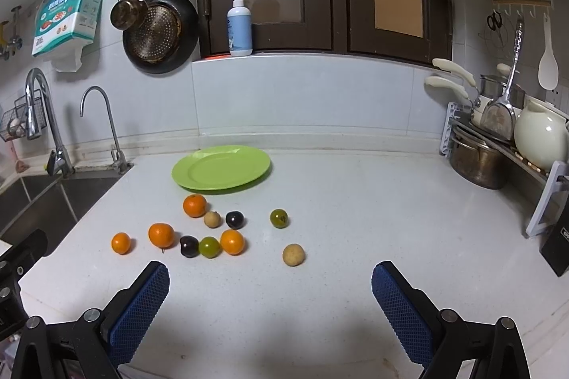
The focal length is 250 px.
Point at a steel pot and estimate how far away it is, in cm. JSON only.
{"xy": [474, 160], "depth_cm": 44.2}
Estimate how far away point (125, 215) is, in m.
0.405
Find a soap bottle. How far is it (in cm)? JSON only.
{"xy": [239, 16], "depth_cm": 48.2}
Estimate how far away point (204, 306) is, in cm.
25.0
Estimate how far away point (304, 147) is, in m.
0.634
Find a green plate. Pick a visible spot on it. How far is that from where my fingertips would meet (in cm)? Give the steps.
Where the fingertips would meet: pixel (272, 257), depth ~ 12.9 cm
Green plate: pixel (219, 168), depth ~ 54.6 cm
Ahead = object depth - fingertip depth = 54.6 - 12.9 = 41.7 cm
Right of the fingertips ~ -11.6 cm
Down from the fingertips ~ -8.4 cm
Distance = sqrt(ahead**2 + right**2 + down**2) = sqrt(41.7**2 + (-11.6)**2 + (-8.4)**2) = 44.1 cm
